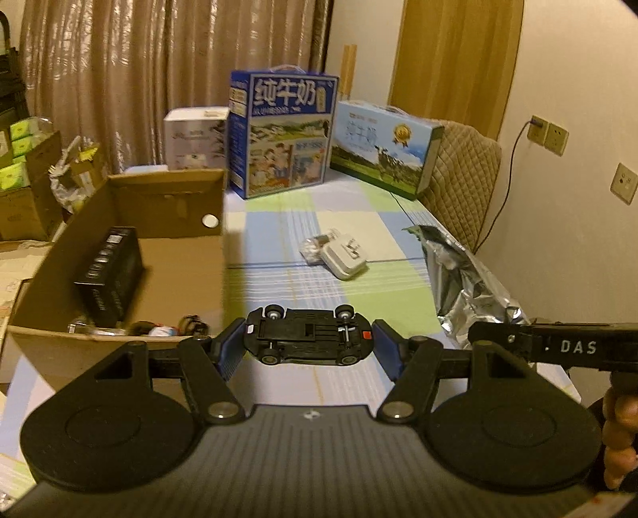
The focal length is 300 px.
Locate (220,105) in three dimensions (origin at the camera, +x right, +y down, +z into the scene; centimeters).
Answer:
(-49.2, -79.0, 141.1)

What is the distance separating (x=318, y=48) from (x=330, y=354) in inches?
63.57

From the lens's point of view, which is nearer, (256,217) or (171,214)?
(171,214)

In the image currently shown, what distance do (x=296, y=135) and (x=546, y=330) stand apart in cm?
60.3

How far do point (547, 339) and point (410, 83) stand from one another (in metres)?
0.86

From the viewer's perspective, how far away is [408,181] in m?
0.72

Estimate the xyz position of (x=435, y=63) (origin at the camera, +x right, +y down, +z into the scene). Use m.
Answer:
(0.384, -0.583, 0.726)

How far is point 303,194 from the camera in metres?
0.69

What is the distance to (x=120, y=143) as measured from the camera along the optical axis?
1373 millimetres

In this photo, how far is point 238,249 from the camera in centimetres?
49.9

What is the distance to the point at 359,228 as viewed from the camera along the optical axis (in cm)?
59.6

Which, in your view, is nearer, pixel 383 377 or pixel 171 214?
pixel 383 377

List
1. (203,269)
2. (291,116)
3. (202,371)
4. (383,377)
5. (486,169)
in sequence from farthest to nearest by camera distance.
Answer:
1. (486,169)
2. (291,116)
3. (203,269)
4. (383,377)
5. (202,371)

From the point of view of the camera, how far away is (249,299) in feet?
1.34

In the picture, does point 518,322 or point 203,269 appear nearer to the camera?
point 518,322

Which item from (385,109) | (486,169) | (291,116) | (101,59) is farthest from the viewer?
(101,59)

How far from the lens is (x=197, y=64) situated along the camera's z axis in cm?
125.6

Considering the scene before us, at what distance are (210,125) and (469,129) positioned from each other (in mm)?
817

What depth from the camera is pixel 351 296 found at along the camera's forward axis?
43.8 centimetres

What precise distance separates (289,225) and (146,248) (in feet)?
0.90

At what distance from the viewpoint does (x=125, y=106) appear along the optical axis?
1258 mm

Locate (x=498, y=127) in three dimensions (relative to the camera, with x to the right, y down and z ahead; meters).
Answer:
(0.712, -0.477, 0.896)

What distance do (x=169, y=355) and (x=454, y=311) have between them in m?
0.18
